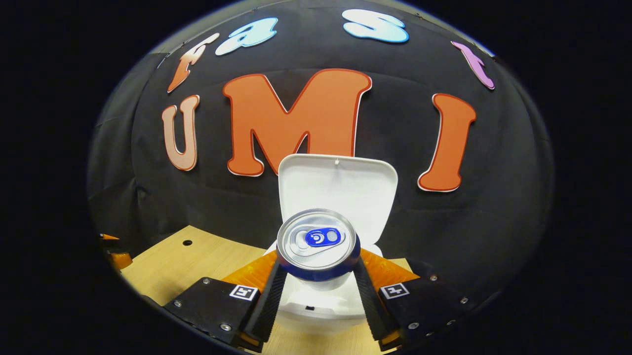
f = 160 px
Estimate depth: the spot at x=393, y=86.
Roughly 24.7 cm from the viewpoint.

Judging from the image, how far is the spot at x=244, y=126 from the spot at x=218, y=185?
The distance is about 23.4 cm.

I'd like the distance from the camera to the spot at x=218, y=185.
About 42.5 cm from the camera.

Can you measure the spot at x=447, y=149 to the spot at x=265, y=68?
Around 47.9 cm, point to point.

